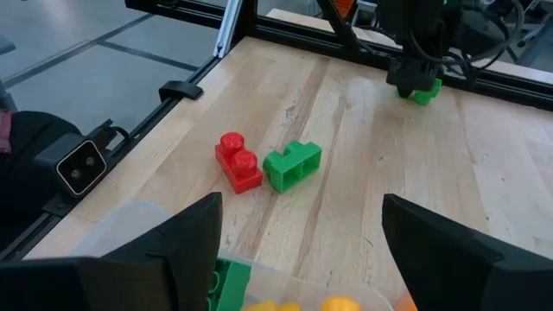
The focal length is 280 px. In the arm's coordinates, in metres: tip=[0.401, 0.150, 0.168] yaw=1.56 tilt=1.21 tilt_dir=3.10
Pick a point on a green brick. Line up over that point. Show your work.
Green brick: pixel (289, 167)
Going straight down, the gripper lands: below the picture
Offset right in the picture ≈ 0.010 m
Offset up in the picture ≈ 0.143 m
Picture right, in the arm's axes = (cos(yaw), sin(yaw)) = (cos(1.56), sin(1.56)) = (0.011, 1.000)
Picture up, in the arm's axes = (-sin(yaw), cos(yaw)) = (-1.000, 0.011)
Move = offset right × picture right + offset up × picture up = 0.010 × (0.011, 1.000) + 0.143 × (-1.000, 0.011) = (-0.143, 0.012) m
Goal = tip + move = (0.401, 0.150) + (-0.143, 0.012) = (0.258, 0.162) m
Distance to move = √((-0.143)² + 0.012²) = 0.144 m
Lined up already (within 0.02 m)? 0.144 ≥ 0.02, so no
